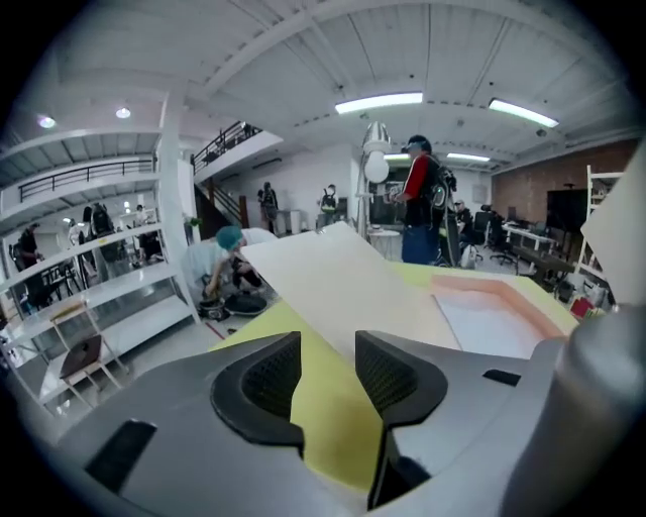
From where the picture was taken, the spot at pixel (348,145) is about 3.66m away.
Going straight from the spot at pixel (440,233) to the spot at pixel (348,145) covers 3.84m.
The distance from the spot at pixel (247,129) to the spot at pixel (348,153) is 3.18m.
The spot at pixel (440,233) appears at a camera distance of 1.16m.
